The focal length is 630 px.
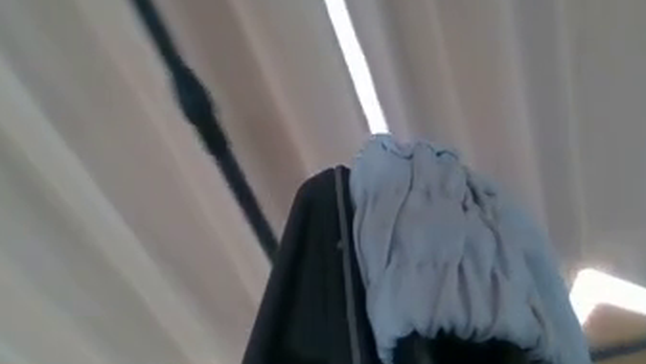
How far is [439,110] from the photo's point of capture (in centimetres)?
92.8

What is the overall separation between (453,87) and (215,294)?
556 millimetres

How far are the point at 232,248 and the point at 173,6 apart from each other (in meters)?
0.441

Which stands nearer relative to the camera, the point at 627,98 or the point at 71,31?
the point at 71,31

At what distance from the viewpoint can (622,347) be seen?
3.769ft

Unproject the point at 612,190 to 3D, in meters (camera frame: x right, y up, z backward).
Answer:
(0.479, -0.015, -1.048)

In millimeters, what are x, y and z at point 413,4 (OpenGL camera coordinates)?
(114, 226, -817)

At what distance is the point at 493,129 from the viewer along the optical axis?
94.8 centimetres

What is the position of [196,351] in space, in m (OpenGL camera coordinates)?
(-0.256, -0.341, -1.240)

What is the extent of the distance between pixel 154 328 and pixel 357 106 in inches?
24.30

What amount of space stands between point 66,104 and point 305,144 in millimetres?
342

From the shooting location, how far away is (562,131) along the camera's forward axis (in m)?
0.970

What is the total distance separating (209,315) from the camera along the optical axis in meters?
1.158

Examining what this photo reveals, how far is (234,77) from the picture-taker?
86.2 centimetres

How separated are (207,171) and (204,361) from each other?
51.1cm

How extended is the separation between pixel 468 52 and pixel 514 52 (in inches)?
2.38

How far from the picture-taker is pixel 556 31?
864 millimetres

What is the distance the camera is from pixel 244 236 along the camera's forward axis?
102.2cm

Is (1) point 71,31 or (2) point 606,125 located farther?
(2) point 606,125

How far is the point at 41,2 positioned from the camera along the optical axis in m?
0.747
